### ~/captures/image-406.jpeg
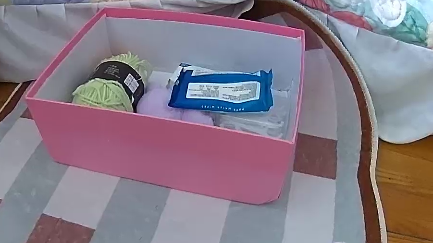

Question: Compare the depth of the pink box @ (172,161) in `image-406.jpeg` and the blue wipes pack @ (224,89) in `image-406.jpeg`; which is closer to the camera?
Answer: pink box

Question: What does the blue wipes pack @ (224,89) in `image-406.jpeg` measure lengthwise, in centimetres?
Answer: 12.5

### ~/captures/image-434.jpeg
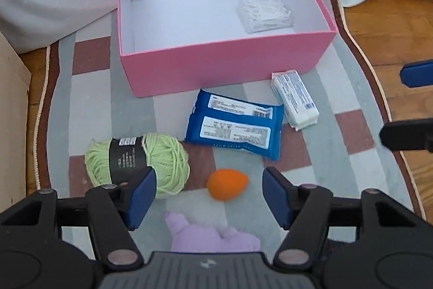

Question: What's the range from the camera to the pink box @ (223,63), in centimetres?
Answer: 37.5

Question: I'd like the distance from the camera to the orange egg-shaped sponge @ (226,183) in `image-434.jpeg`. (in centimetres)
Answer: 33.4

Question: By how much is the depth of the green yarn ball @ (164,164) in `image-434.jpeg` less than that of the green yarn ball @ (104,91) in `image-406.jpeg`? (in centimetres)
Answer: 9.2

